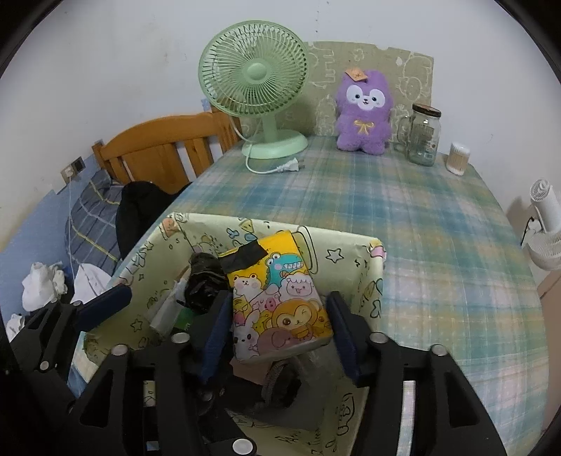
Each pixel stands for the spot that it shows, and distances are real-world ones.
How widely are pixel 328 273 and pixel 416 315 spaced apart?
4.83 inches

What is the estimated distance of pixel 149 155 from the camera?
76.5 centimetres

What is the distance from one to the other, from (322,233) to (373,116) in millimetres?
408

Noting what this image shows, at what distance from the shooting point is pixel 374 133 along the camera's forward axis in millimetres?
415

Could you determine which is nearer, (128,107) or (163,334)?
(163,334)

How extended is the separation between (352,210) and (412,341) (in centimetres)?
21.0

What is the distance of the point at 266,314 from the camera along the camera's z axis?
0.105 meters

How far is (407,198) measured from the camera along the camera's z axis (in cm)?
32.8

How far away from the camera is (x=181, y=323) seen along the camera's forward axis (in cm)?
16.3

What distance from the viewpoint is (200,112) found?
59.4 cm

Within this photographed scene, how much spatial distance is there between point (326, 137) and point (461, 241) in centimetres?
44.2

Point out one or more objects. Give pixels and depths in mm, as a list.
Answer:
- paper-lined box [371, 276]: 128 mm
- yellow cartoon-printed soft pack [276, 291]: 112 mm

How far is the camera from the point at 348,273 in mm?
169

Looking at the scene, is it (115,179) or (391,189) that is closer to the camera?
(391,189)

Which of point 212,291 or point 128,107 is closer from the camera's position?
point 212,291

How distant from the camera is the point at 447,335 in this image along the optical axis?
0.538 feet

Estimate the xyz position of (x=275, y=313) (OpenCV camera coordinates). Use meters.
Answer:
(-0.002, 0.036, 0.104)

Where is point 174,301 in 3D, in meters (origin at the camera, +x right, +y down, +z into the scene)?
(-0.100, 0.057, 0.183)
